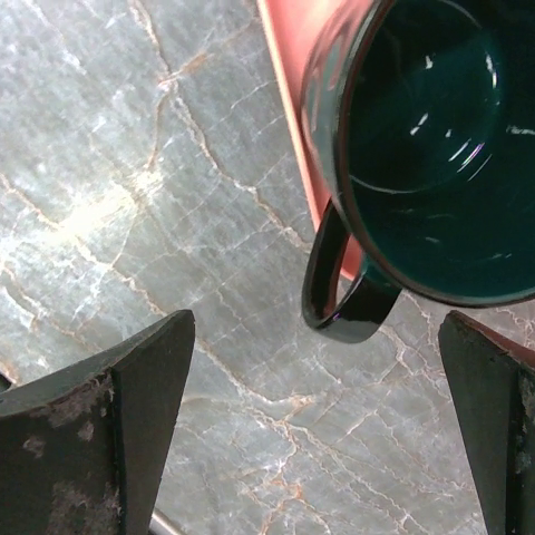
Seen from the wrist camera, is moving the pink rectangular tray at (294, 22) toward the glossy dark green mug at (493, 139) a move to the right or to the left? right
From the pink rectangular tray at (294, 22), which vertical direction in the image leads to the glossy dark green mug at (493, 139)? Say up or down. down
